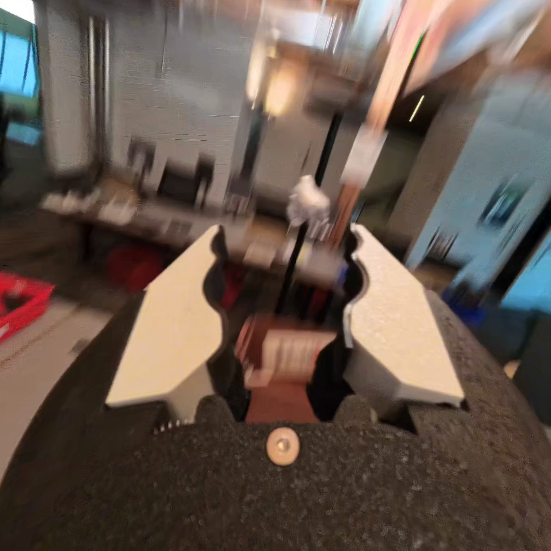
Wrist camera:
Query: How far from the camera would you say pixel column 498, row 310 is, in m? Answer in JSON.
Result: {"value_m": 4.434}
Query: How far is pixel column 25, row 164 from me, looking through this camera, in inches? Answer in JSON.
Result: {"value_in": 176.7}
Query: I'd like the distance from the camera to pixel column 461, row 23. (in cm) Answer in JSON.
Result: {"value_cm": 159.3}
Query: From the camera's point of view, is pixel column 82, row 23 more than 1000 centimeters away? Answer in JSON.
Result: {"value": false}
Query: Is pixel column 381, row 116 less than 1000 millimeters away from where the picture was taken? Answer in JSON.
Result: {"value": false}
